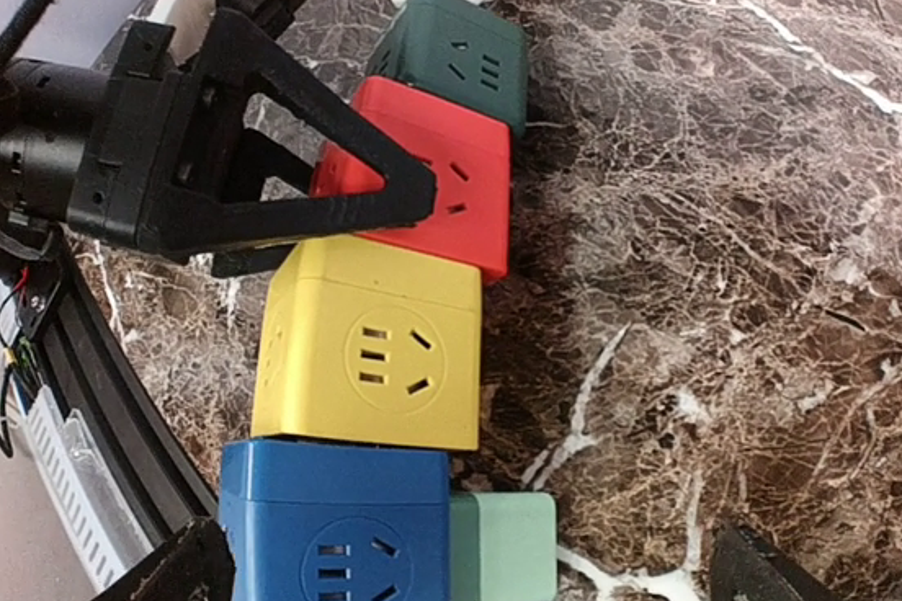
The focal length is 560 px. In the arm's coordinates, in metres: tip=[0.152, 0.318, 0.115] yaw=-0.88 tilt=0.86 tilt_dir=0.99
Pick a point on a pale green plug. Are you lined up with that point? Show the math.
Pale green plug: pixel (500, 551)
Where the gripper would land if lowered straight down: (580, 522)
Gap right in the picture ≈ -0.020 m
Gap up in the picture ≈ -0.007 m
Picture right, in the arm's axes = (cos(yaw), sin(yaw)) = (cos(-0.88), sin(-0.88)) = (0.637, -0.771)
Picture up, in the arm's axes = (-sin(yaw), cos(yaw)) = (0.771, 0.637)
Move = gap right * picture right + gap up * picture up = -0.020 * (0.637, -0.771) + (-0.007) * (0.771, 0.637) = (-0.018, 0.011) m
Goal = tip + move = (0.152, 0.318) + (-0.018, 0.011) = (0.134, 0.329) m
Distance to move = sqrt((-0.018)^2 + 0.011^2) = 0.021 m
Lined up (within 0.02 m)? 0.021 >= 0.02, so no
